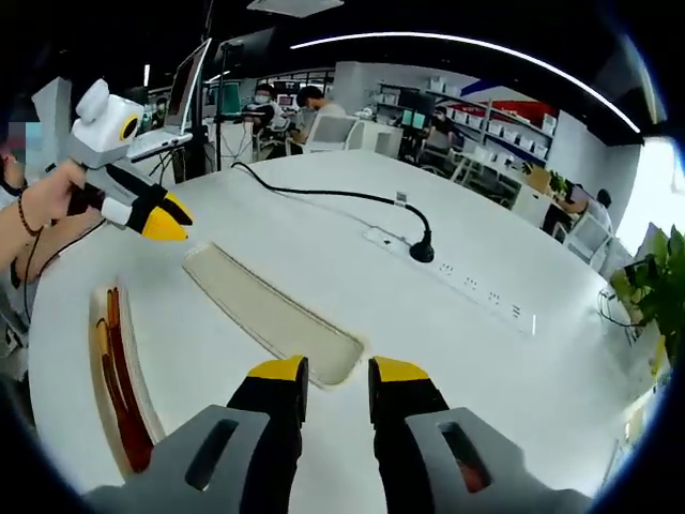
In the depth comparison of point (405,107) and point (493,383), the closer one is point (493,383).
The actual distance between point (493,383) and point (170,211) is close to 0.38 m.
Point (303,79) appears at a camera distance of 4.45 m.
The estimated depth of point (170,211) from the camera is 0.19 m.
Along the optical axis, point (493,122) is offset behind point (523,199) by 1.30 m.
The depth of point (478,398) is 0.14 m.
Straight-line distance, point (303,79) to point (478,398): 6.48 m.
